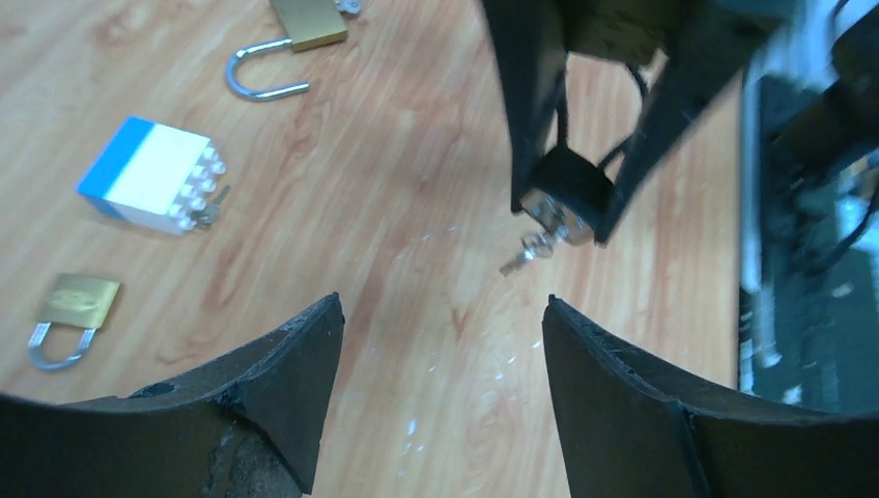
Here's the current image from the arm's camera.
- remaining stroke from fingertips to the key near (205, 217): 138 mm
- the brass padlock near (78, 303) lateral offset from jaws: 225 mm to the left
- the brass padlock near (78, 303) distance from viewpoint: 271 mm
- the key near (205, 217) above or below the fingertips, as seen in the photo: above
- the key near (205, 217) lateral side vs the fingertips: left
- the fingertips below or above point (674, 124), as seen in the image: below
